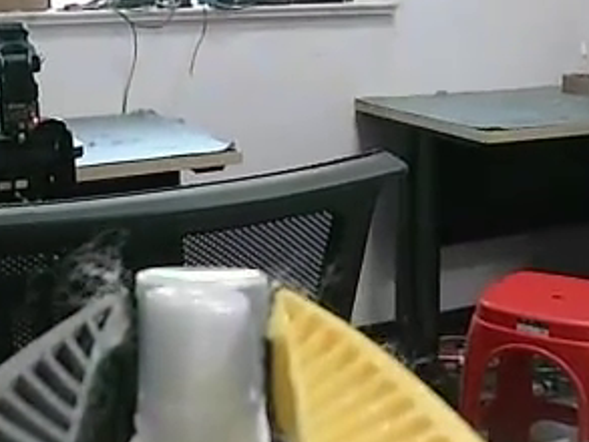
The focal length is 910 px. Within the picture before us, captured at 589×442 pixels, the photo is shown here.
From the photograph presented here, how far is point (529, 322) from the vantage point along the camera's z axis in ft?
5.341

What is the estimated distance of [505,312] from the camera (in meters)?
1.651

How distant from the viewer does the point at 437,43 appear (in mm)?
2285

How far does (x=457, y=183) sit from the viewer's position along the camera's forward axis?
7.072 feet

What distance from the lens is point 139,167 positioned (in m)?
1.384

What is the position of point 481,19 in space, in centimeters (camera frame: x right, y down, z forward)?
(47.1, -50.9, 231.6)

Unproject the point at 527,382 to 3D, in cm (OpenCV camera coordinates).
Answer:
(40.5, 27.9, 170.1)

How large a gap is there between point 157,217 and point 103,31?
151.2 cm

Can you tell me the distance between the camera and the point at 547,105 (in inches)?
82.45

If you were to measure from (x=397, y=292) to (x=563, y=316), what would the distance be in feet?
2.082

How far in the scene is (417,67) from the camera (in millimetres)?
2281

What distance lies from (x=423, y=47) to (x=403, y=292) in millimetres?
605

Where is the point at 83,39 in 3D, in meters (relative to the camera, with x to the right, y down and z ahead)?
(-0.460, -0.395, 1.941)

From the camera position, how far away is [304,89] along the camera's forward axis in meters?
2.178

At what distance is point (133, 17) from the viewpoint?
196.8 cm

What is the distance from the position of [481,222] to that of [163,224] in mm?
1749
